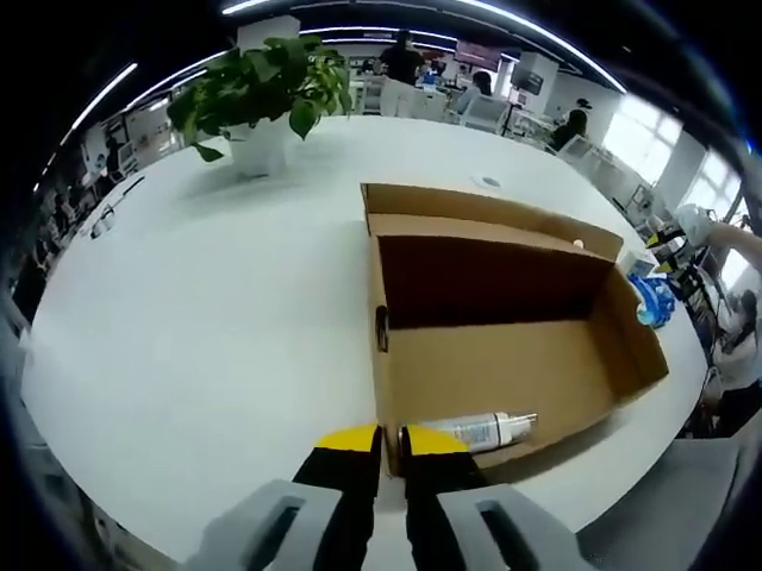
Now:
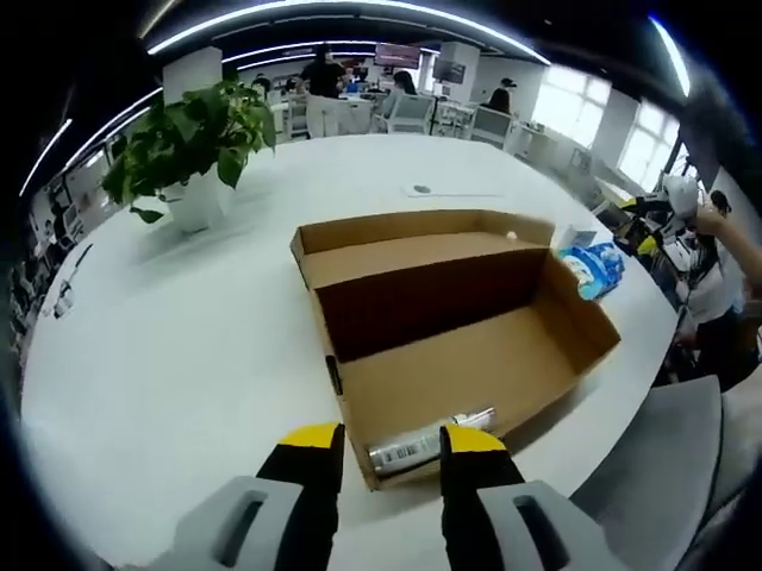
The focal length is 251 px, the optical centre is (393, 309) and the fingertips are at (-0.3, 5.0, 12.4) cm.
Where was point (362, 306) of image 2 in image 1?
[423, 268]
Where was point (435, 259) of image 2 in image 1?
[503, 240]
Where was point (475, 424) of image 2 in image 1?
[514, 427]
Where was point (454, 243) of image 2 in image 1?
[521, 235]
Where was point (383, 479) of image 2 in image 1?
[407, 464]
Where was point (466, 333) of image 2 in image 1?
[520, 329]
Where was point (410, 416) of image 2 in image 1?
[450, 402]
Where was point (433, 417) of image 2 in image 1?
[474, 409]
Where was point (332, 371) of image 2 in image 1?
[380, 326]
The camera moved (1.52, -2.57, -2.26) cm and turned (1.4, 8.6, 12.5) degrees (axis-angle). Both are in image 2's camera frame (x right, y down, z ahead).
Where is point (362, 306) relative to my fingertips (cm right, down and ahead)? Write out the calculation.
Same point in image 1: (423, 268)
Lens distortion: small
Corrected for the turn = (423, 268) rotated by (-1.4, -8.6, -12.5) degrees = (377, 273)
Parallax in y = 273 - 306 = -33 px
Pixels from centre = 273 - 309 = -36 px
Depth = (focal length · move down - pixels from centre · move ahead) / parallax = (251 · (-2.57) - (-36) · (-2.26)) / (-33) = (-645.07 - 81.36) / (-33) = -726.43 / (-33) = 22.0 cm
Right of the camera = (x - centre x) · depth / focal length = (362 - 393) · 22.0 / 251 = -2.7 cm
Down from the camera = (y - centre y) · depth / focal length = (306 - 309) · 22.0 / 251 = -0.3 cm
Offset = (right, down, depth) - fingertips = (-2.7, -0.3, 22.0) - (-0.3, 5.0, 12.4) = (-2.4, -5.3, 9.6) cm
Between the fingers? no
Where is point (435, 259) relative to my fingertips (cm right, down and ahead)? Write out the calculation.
Same point in image 1: (503, 240)
Lens distortion: too large to triangulate
Estimated depth ≈ 23.2 cm
Right of the camera = (x - centre x) · depth / focal length = (435 - 393) · 23.2 / 251 = 3.9 cm
Down from the camera = (y - centre y) · depth / focal length = (259 - 309) · 23.2 / 251 = -4.6 cm
Offset = (right, down, depth) - fingertips = (3.9, -4.6, 23.2) - (-0.3, 5.0, 12.4) = (4.2, -9.6, 10.8) cm
Between the fingers? no
